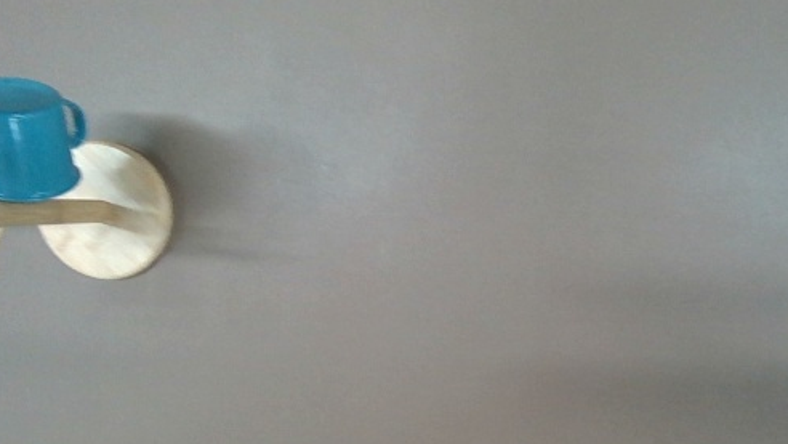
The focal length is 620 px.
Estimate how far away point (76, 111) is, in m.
0.496
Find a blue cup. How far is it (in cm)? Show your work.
Location: (21, 130)
Endpoints: (15, 80), (35, 200)
Apparent span = sqrt((35 - 15)**2 + (200 - 80)**2) = 122 px
Physical span ~ 8.9 cm
Distance = focal length * physical span / apparent span = 620 * 8.9 / 122 = 45.2 cm
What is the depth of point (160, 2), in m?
0.568
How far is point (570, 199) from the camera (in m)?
0.581
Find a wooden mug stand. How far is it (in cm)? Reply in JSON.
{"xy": [108, 228], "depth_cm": 59.3}
